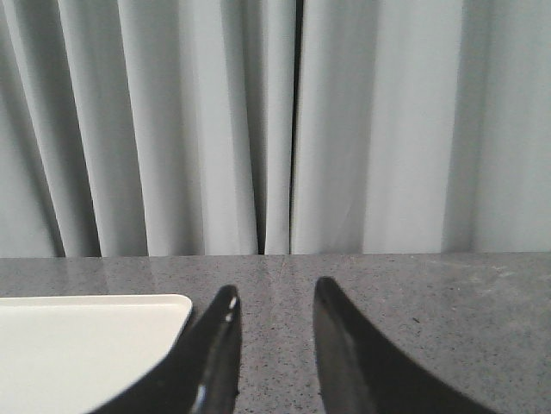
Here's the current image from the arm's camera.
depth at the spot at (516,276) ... 57.4 cm
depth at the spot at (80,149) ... 72.0 cm
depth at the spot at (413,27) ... 59.0 cm
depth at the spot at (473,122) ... 62.7 cm
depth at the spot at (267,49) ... 61.4 cm
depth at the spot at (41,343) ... 47.9 cm
